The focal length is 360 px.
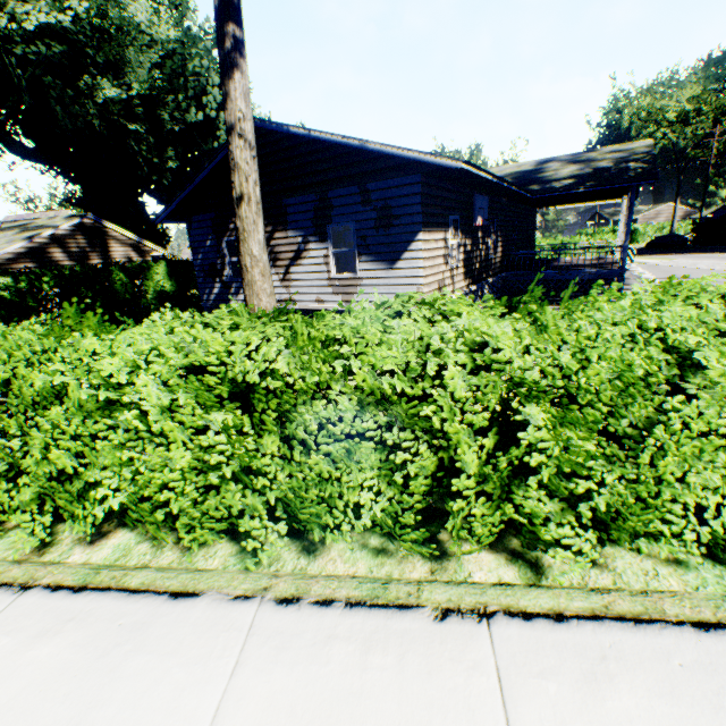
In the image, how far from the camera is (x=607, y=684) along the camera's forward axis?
7.41 ft

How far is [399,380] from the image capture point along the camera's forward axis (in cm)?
273

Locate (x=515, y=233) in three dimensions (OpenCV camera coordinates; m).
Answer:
(8.45, -7.19, 20.09)

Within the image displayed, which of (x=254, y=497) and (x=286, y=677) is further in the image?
(x=254, y=497)

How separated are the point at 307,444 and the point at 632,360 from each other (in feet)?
8.27

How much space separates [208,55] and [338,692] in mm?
31652

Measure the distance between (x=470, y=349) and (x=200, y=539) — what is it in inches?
121

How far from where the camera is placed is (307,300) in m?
12.4

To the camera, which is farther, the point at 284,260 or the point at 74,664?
the point at 284,260

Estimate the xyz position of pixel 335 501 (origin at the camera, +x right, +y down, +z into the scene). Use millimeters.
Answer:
(-240, 1199, 3133)

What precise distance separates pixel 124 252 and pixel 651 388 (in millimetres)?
28564

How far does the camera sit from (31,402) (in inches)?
129

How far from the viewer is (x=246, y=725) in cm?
220

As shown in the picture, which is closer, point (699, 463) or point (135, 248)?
point (699, 463)

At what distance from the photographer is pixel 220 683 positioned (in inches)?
95.6

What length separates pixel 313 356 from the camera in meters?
2.99

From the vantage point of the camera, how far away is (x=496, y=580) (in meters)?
3.11

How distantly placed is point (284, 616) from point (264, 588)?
0.34 meters

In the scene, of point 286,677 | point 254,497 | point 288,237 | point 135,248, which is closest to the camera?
point 286,677

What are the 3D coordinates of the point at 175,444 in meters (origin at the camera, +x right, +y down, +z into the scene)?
(-1.64, 0.71, 3.17)

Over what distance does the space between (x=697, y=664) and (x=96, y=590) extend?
4.58 metres

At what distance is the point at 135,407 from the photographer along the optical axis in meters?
3.20

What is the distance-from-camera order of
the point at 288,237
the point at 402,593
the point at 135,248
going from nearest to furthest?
1. the point at 402,593
2. the point at 288,237
3. the point at 135,248
